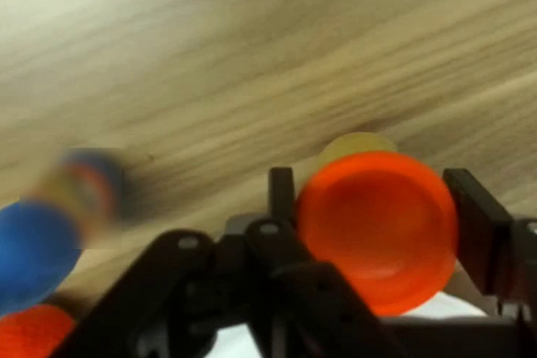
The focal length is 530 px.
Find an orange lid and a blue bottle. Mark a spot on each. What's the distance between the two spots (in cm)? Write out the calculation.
Orange lid: at (375, 204), depth ≈ 15.7 cm
Blue bottle: at (27, 245), depth ≈ 16.5 cm
Gap in the image plane ≈ 10.8 cm
Depth gap = 16.5 − 15.7 = 0.8 cm
Straight-line distance = √(gap in the image plane² + depth gap²) = √(10.8² + 0.8²) = 10.8 cm
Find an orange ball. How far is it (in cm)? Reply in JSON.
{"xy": [27, 334], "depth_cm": 22.3}
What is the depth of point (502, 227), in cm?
13.0
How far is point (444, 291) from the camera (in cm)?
24.8
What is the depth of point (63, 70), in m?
0.221
